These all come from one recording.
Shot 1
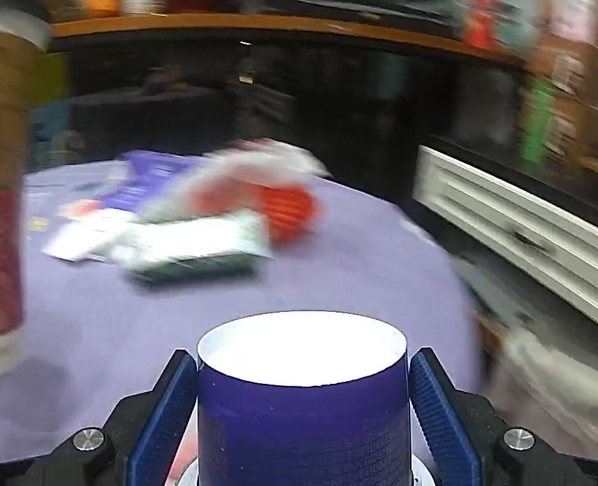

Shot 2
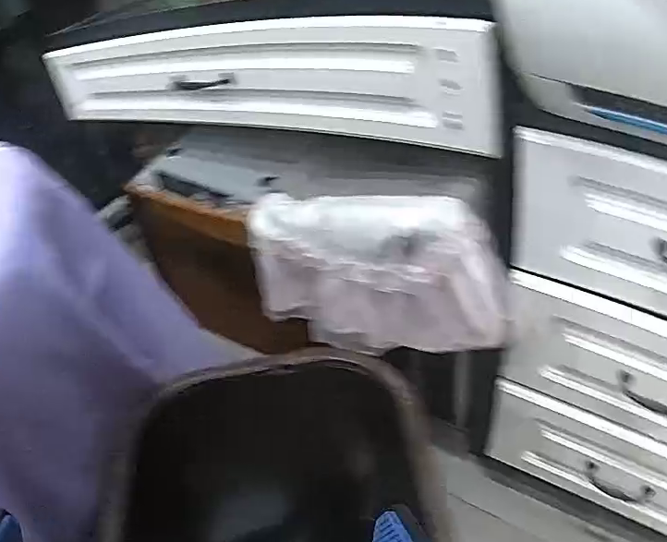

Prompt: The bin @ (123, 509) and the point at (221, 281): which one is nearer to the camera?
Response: The bin @ (123, 509).

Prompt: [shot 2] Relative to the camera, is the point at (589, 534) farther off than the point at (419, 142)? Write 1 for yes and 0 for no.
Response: 1

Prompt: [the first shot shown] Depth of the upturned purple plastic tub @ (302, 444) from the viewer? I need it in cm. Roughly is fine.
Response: 9 cm.

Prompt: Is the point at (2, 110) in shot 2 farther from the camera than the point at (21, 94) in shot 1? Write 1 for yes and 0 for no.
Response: 1

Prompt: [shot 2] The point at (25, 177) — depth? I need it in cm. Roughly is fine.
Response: 36 cm.

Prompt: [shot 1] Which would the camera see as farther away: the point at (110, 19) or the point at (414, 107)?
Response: The point at (414, 107).

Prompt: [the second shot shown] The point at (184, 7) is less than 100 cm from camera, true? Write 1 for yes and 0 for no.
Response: 1

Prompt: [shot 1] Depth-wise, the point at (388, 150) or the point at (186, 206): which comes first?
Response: The point at (186, 206).

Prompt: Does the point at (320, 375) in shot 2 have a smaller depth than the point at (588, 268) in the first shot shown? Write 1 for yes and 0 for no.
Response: 1

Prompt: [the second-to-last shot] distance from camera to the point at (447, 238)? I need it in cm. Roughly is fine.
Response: 115 cm.

